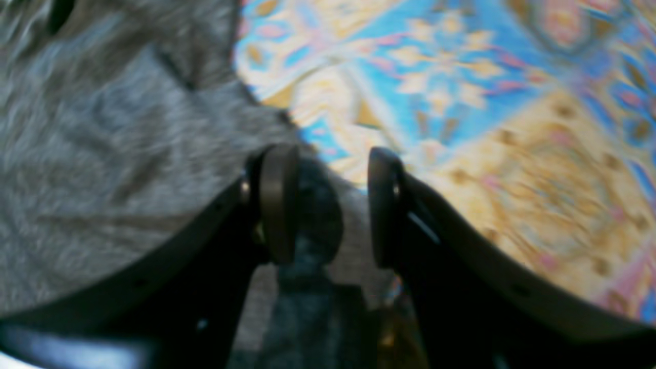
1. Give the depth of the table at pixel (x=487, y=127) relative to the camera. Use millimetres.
The estimated depth of the table at pixel (x=487, y=127) from the camera is 151 mm.
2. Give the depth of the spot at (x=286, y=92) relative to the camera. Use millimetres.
The estimated depth of the spot at (x=286, y=92) from the camera is 161 mm.
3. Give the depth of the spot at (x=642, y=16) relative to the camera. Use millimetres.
The estimated depth of the spot at (x=642, y=16) from the camera is 157 mm.
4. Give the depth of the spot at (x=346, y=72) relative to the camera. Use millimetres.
The estimated depth of the spot at (x=346, y=72) from the camera is 161 mm.
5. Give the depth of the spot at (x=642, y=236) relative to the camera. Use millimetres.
The estimated depth of the spot at (x=642, y=236) from the camera is 138 mm.
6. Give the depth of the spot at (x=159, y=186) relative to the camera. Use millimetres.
The estimated depth of the spot at (x=159, y=186) from the camera is 147 mm.
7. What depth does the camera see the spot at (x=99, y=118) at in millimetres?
Along the camera's viewing axis, the spot at (x=99, y=118) is 157 mm out.
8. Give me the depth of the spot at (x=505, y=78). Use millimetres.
The spot at (x=505, y=78) appears at a camera distance of 155 mm.
